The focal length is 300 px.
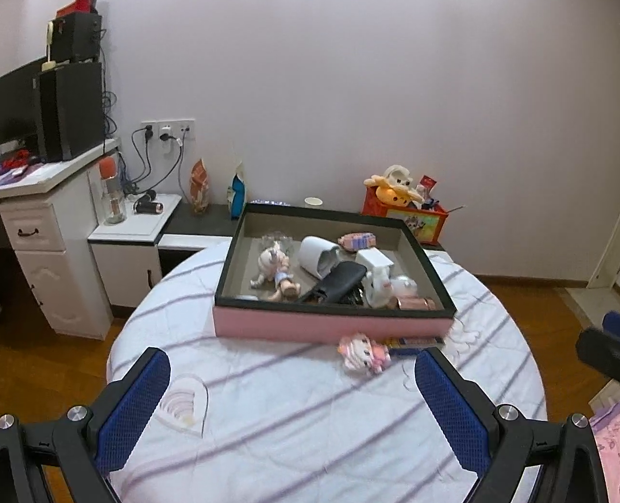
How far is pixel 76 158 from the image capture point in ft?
2.611

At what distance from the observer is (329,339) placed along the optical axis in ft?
1.076

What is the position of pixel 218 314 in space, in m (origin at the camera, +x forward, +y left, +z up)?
(0.302, 0.098, -0.068)

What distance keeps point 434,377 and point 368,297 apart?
0.307 m

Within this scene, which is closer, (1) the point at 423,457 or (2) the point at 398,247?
(1) the point at 423,457

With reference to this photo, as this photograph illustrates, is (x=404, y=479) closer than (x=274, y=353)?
Yes

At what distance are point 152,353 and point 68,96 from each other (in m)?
1.149

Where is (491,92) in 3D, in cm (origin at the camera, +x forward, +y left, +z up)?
(112.4, -92.3, 80.4)

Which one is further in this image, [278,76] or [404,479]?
[278,76]

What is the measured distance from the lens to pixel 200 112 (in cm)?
109.0

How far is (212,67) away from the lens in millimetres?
992

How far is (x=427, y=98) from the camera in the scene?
3.758 ft

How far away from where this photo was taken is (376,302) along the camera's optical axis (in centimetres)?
37.8

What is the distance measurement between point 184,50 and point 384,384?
51.12 inches

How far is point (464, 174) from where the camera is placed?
4.474ft

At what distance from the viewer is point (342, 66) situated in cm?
105.1

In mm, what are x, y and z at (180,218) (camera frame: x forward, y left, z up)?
(1156, 539, 143)

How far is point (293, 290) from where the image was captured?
0.366 m

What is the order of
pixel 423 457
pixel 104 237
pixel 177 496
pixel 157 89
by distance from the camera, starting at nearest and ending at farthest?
pixel 177 496, pixel 423 457, pixel 104 237, pixel 157 89

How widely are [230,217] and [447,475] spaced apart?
1.169m

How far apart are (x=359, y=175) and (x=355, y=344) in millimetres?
1132

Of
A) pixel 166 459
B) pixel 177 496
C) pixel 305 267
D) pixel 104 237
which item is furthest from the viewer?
pixel 104 237

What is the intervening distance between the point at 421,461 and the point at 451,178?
1.434 metres
